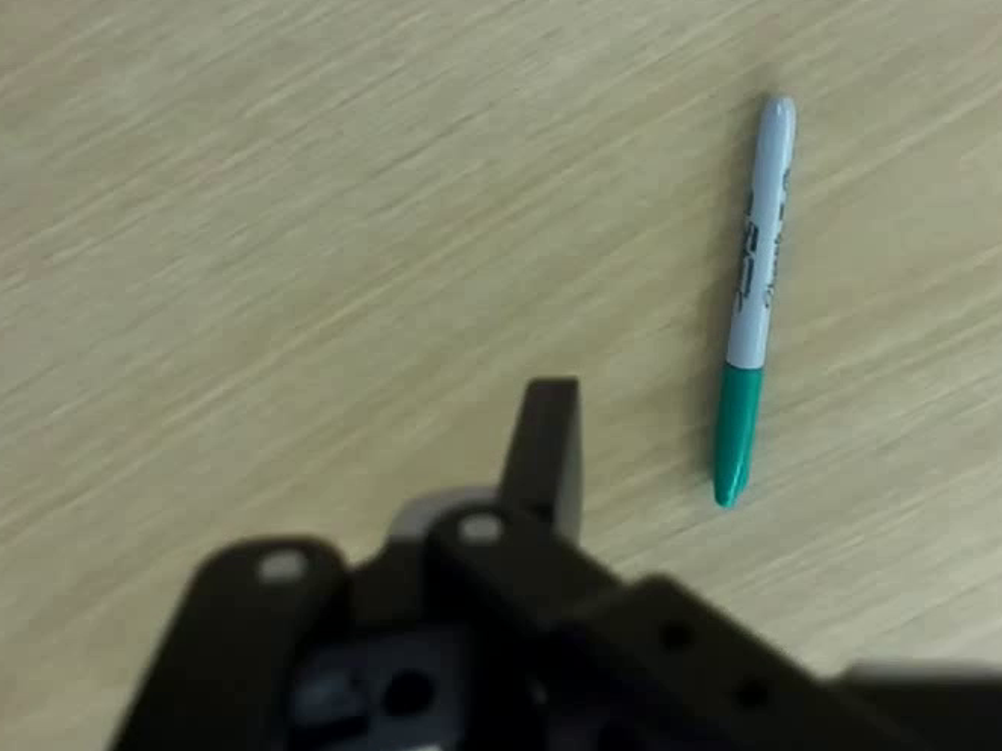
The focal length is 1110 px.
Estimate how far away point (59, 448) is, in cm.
34.0
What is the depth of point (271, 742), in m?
0.09
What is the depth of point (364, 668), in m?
0.11
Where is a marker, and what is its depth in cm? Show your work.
Pixel: (751, 302)
Opposite edges: (722, 507), (784, 96)
Size in pixels = sqrt((784 - 722)^2 + (507 - 96)^2) = 416 px
Actual size ≈ 12.9 cm
Depth = focal length * actual size / size in pixels = 1110 * 12.9 / 416 = 34.4 cm
